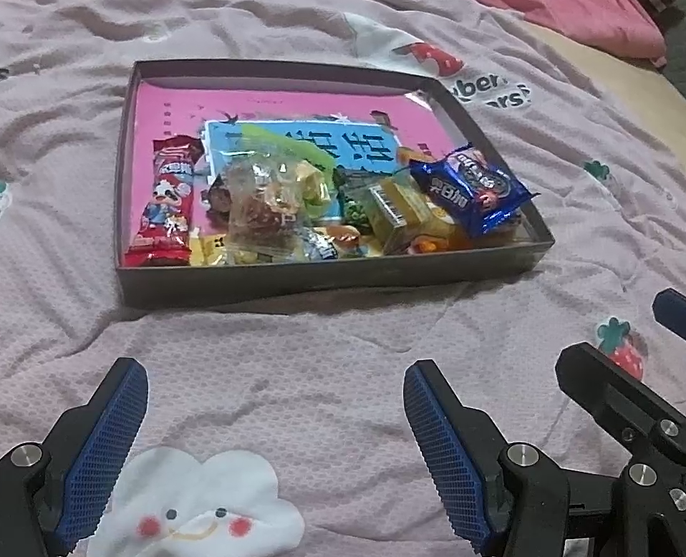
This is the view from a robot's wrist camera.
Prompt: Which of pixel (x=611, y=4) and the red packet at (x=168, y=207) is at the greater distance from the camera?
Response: pixel (x=611, y=4)

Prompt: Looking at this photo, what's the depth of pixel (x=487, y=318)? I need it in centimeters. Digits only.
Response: 28.7

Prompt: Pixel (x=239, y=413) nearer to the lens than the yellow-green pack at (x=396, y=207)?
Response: yes

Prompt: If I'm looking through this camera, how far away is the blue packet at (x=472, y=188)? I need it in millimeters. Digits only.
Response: 281

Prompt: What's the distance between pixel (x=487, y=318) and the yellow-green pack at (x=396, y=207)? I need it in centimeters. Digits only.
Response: 10.0

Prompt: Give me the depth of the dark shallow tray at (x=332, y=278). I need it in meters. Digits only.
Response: 0.253

